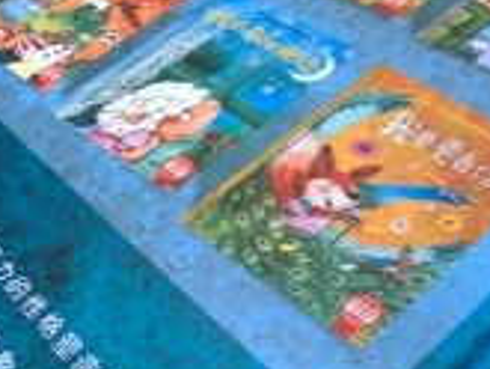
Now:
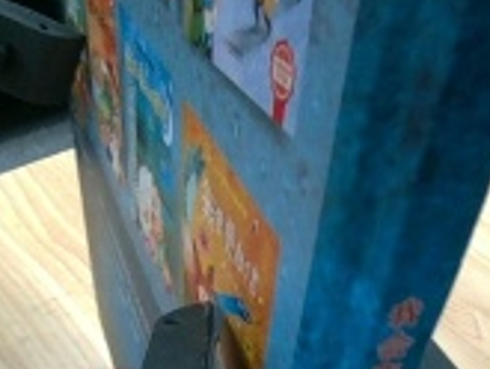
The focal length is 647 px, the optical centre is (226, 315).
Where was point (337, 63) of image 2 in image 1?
moved
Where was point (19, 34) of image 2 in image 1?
moved
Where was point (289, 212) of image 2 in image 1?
moved
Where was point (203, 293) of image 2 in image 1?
moved
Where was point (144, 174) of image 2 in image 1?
moved
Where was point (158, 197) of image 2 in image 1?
moved
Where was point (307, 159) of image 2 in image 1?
moved
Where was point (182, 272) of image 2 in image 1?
moved
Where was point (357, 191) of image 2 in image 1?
on the gripper
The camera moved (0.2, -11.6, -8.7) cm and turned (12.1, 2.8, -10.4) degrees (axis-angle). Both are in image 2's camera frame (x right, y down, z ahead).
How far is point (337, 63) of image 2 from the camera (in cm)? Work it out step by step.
Same point in image 1: it moved, so can't triangulate
Depth by eye ≈ 5.3 cm
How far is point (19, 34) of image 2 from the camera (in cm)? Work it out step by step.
Same point in image 1: it moved, so can't triangulate
Depth by eye ≈ 17.7 cm
